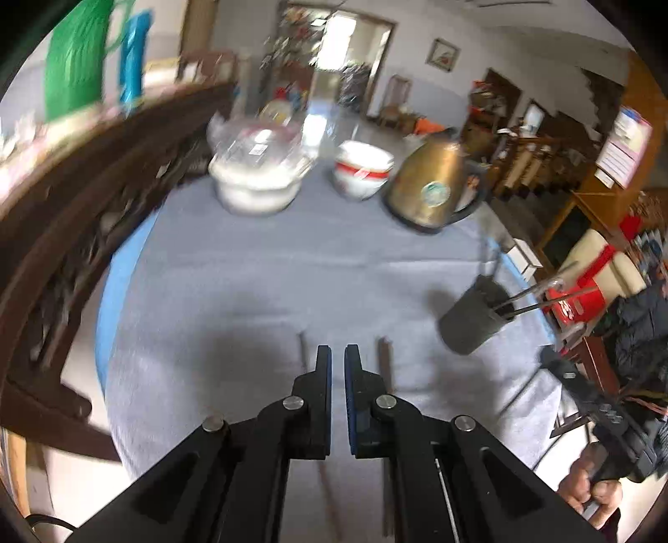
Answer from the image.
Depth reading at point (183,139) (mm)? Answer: Relative to the camera, point (183,139) sits at a depth of 442 millimeters.
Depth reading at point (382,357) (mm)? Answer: Relative to the camera, point (382,357) sits at a depth of 316 millimeters.
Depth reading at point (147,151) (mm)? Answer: Relative to the camera, point (147,151) sits at a depth of 323 millimeters.
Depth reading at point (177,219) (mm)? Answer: Relative to the camera, point (177,219) sits at a depth of 383 millimeters.
